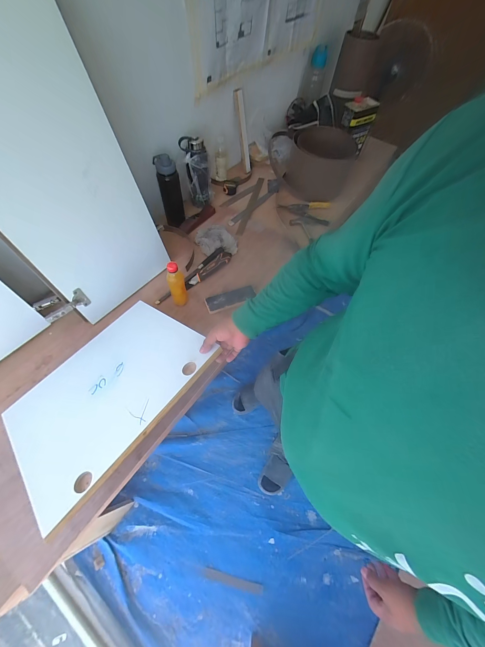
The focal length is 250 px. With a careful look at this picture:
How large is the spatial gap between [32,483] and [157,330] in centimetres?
40.4

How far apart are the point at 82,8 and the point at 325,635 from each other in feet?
7.501

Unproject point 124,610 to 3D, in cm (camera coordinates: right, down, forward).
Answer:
(-44.1, 107.5, 94.2)

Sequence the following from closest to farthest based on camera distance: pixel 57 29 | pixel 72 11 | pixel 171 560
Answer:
pixel 57 29 < pixel 72 11 < pixel 171 560

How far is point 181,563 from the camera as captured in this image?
1024 millimetres

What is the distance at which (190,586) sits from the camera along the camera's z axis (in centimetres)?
99.4

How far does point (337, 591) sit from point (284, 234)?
1458 millimetres

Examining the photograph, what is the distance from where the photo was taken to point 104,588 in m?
0.971

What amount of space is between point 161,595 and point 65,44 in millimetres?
1691

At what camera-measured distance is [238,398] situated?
1344 mm

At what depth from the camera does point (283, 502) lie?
1.125 m

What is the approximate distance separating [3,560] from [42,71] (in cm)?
106.7

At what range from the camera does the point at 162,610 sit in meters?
0.955

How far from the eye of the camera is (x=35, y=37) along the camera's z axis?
51.4 centimetres

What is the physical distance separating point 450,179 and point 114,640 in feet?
5.112

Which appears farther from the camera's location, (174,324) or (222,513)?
(222,513)

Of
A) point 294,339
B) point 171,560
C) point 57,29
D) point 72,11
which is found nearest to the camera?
point 57,29

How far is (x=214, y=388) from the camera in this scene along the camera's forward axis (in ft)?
4.485

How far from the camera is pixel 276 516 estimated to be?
1.101 m

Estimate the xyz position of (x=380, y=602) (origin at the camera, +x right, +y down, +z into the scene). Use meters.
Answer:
(0.261, 0.529, 0.476)

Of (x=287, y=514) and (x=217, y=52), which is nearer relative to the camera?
(x=217, y=52)

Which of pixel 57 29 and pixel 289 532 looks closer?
pixel 57 29

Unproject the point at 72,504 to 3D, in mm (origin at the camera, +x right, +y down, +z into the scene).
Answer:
(-307, 326, 452)
